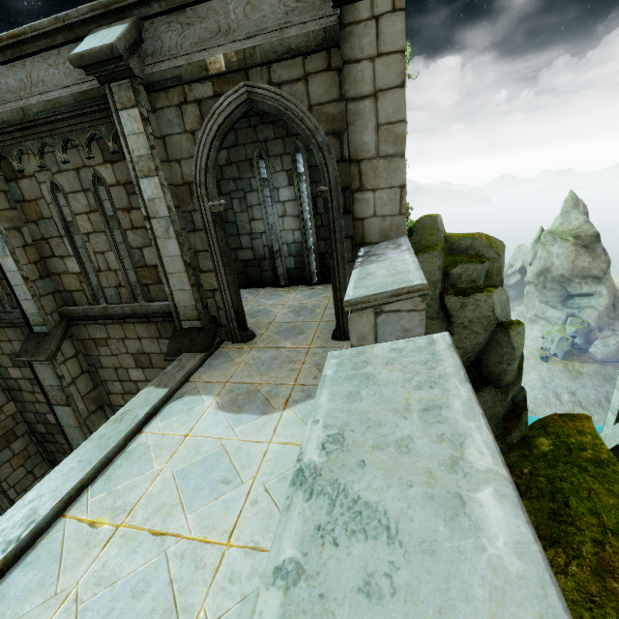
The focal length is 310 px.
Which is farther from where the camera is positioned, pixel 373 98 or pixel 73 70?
pixel 73 70

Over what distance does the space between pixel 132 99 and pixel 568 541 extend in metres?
7.85

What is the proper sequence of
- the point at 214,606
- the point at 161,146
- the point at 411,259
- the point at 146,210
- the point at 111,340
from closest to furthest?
1. the point at 214,606
2. the point at 411,259
3. the point at 161,146
4. the point at 146,210
5. the point at 111,340

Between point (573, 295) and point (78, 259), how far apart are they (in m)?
80.0

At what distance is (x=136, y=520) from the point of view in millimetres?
2787

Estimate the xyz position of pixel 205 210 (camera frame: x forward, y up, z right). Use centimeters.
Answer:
(502, 161, -168)

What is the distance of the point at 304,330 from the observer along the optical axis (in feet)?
19.8

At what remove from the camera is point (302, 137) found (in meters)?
7.30

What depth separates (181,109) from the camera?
4547mm

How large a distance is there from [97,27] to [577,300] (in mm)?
80376

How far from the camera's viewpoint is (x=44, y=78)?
4.92 meters

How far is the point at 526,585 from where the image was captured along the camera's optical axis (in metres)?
0.63

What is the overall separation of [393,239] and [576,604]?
4.29 metres

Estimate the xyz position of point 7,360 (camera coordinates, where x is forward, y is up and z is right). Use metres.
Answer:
(7.89, -1.29, -7.71)

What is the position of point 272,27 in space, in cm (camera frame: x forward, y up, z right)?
(402, 367, -48)

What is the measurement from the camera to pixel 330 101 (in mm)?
4105

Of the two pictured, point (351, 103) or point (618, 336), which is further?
point (618, 336)

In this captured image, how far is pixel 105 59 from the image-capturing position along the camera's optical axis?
401cm

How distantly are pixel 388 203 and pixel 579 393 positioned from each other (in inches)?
2708

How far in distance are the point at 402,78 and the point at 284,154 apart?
14.6ft

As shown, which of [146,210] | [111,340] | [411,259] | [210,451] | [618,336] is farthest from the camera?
[618,336]

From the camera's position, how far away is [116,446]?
3590 millimetres

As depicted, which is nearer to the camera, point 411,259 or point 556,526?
point 411,259
